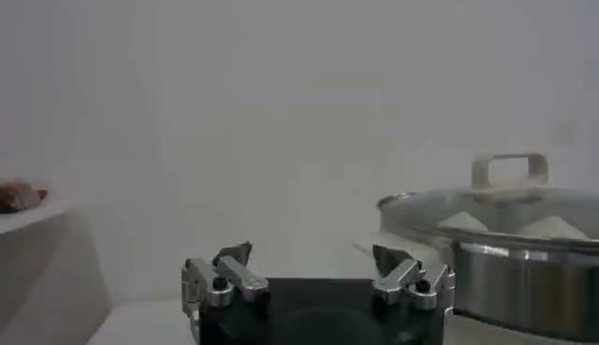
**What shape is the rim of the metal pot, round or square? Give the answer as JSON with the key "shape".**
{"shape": "round"}

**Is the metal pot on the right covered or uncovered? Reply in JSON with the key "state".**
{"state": "covered"}

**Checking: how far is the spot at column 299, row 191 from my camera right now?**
Around 66.2 centimeters.

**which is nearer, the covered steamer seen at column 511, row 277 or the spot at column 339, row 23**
the covered steamer seen at column 511, row 277

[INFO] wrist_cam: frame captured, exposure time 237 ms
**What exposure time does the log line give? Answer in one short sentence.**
The log line gives an exposure time of 237 ms.

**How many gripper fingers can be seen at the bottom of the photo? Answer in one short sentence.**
Two gripper fingers can be seen.

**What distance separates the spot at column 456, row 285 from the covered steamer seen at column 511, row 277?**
Somewhere around 4.2 centimeters.

